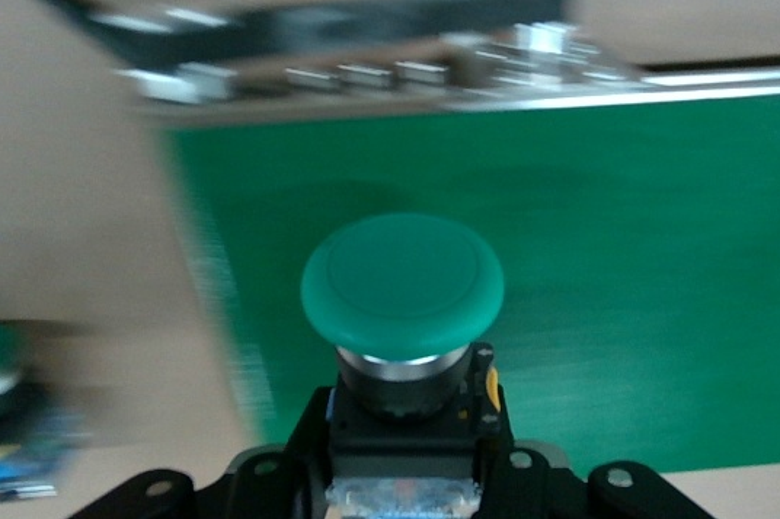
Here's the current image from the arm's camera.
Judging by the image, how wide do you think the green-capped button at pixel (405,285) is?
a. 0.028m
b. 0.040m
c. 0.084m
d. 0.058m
b
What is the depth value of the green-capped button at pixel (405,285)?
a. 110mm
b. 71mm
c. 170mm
a
